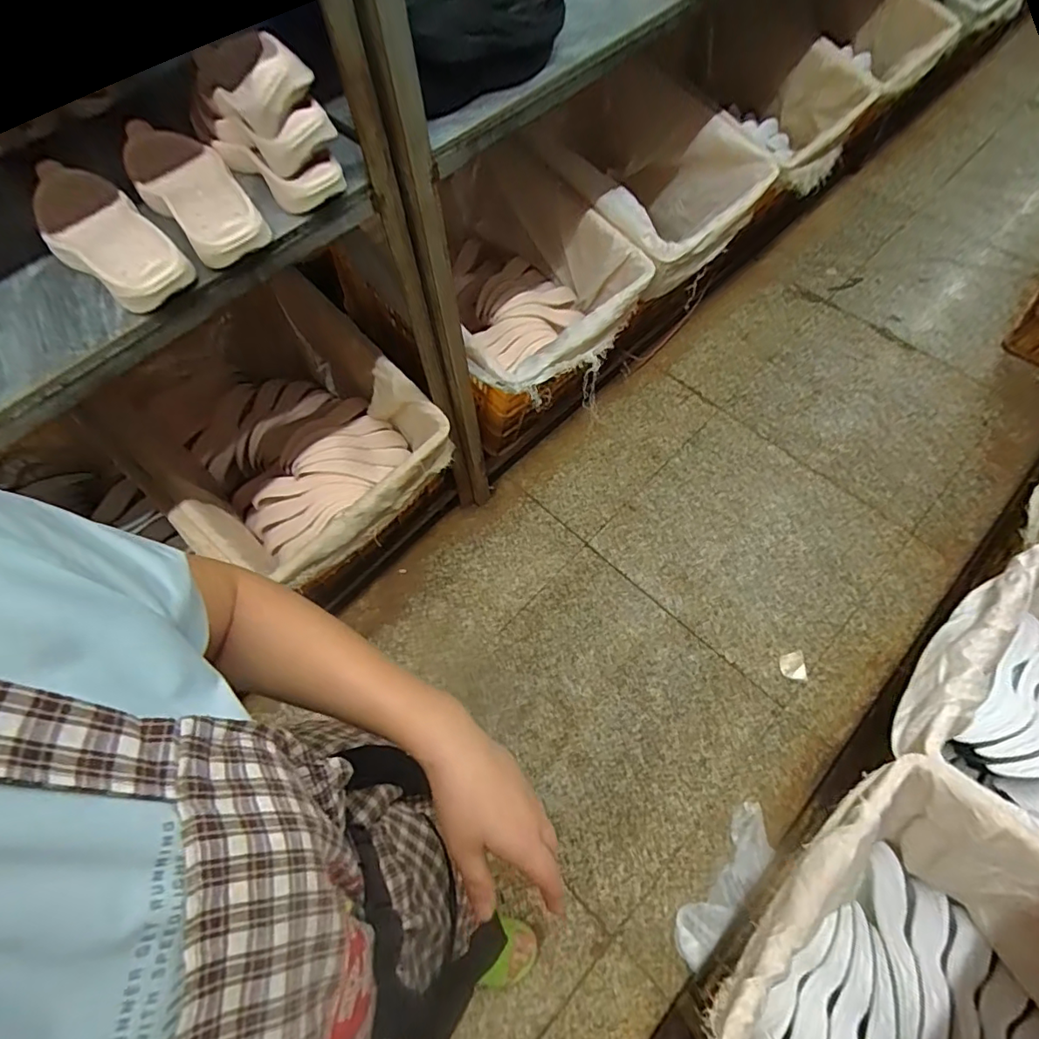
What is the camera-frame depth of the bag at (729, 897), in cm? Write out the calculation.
Edge pixels: (763, 815), (682, 958)
Physical span parallel to the image plane ≈ 33.9 cm
Apparent span = √((763 − 682)² + (958 − 815)²) = 164 px
Focal length ≈ 540 px
Distance from the camera = focal length × physical span / apparent span = 540 × 33.9 / 164 = 111.6 cm
